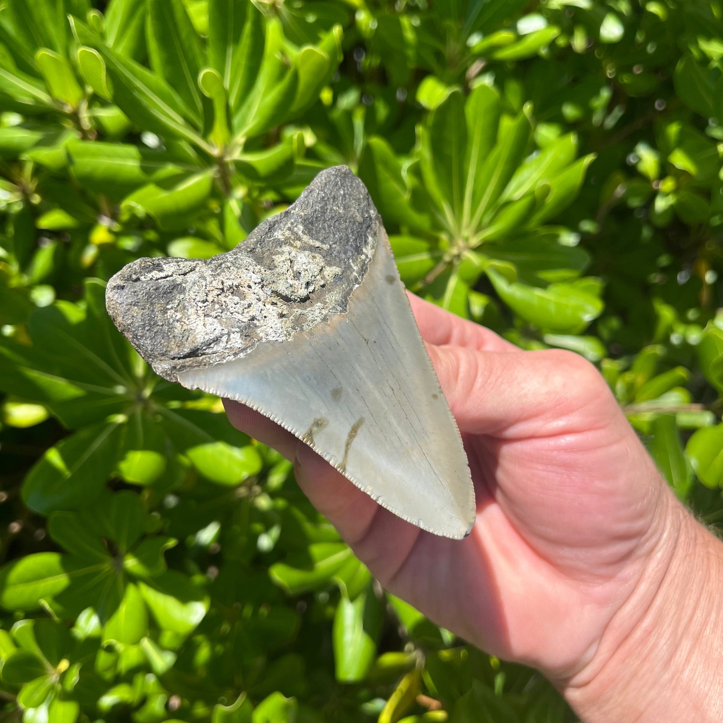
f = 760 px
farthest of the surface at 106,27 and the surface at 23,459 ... the surface at 23,459
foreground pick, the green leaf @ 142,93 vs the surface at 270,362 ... the surface at 270,362
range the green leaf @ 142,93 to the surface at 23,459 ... 24.3 cm
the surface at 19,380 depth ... 31.6 cm
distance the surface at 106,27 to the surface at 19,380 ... 15.7 cm
